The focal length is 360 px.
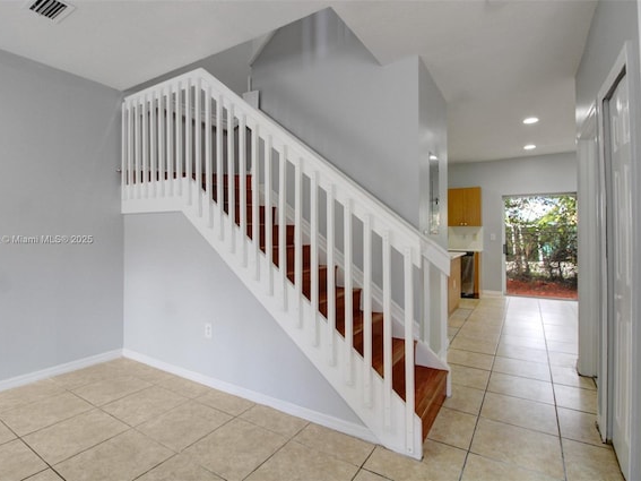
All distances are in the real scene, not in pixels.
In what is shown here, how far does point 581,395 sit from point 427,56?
9.33 feet

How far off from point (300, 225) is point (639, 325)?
1.66 metres

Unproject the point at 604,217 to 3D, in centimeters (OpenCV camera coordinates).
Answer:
(159, -13, 205)

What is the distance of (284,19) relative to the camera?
2.33m

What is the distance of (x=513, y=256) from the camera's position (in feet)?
23.6

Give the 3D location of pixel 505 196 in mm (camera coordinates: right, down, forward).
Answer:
(3599, -856, 7027)

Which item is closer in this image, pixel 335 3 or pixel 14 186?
pixel 335 3

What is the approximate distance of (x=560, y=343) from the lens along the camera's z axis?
157 inches

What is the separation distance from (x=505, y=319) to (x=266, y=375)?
13.1ft

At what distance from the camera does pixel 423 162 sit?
2.95 meters

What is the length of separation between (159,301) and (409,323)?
229cm

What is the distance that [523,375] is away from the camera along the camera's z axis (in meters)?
3.09

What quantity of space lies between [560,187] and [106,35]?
715cm

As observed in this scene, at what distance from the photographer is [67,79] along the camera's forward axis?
305cm

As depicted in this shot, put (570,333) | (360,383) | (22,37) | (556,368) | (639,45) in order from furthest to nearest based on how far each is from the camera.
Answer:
(570,333), (556,368), (22,37), (360,383), (639,45)

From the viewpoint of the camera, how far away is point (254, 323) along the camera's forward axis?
98.4 inches

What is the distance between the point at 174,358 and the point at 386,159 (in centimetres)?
247

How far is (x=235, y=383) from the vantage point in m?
2.63

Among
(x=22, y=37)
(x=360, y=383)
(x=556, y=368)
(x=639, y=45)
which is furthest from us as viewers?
(x=556, y=368)

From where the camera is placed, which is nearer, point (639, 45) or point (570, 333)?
point (639, 45)

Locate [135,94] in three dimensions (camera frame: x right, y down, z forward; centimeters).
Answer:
(-177, -139, 333)

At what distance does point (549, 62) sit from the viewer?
3035mm

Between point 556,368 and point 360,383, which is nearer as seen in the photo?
point 360,383
